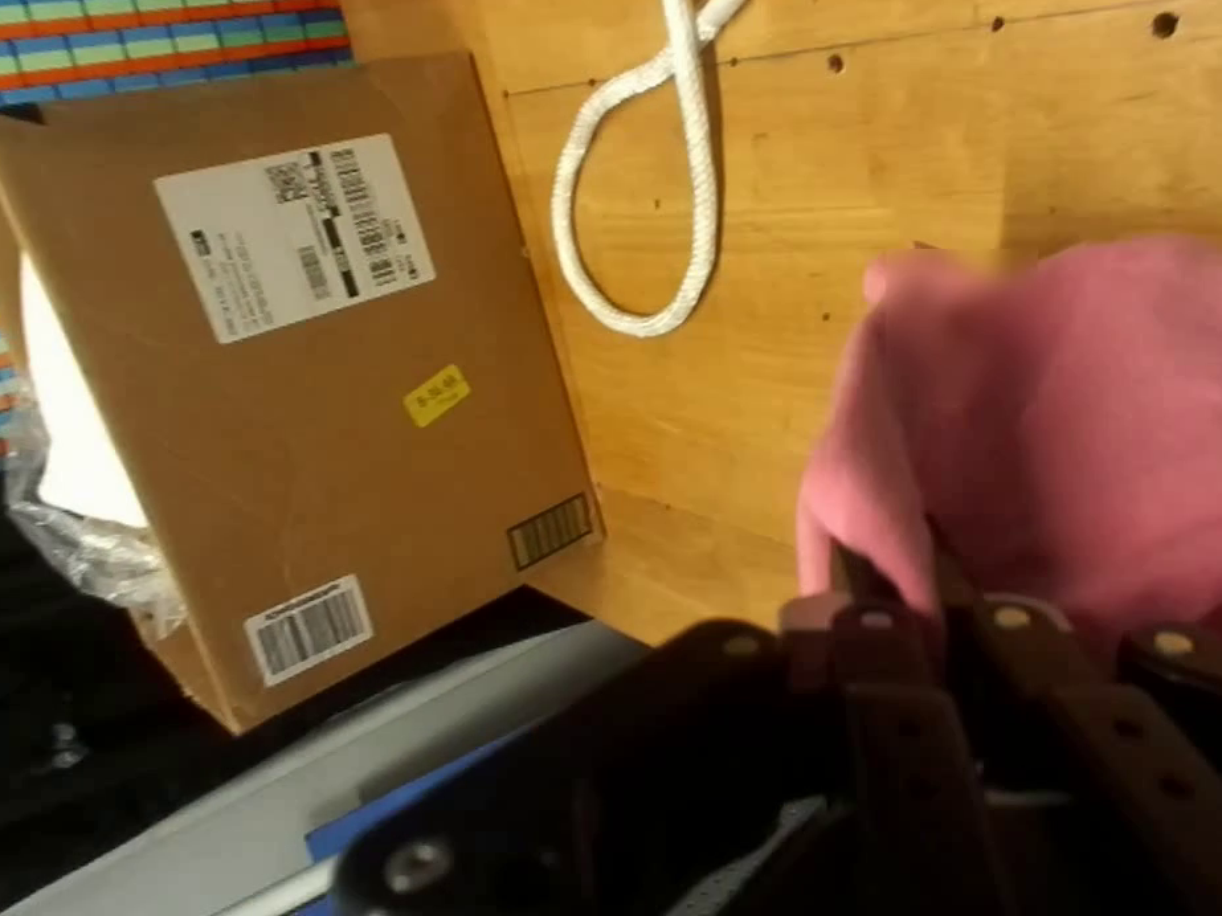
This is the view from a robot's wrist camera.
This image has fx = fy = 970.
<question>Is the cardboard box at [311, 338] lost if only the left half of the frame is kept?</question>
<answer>no</answer>
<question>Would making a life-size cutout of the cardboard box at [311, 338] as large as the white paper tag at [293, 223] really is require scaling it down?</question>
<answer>yes</answer>
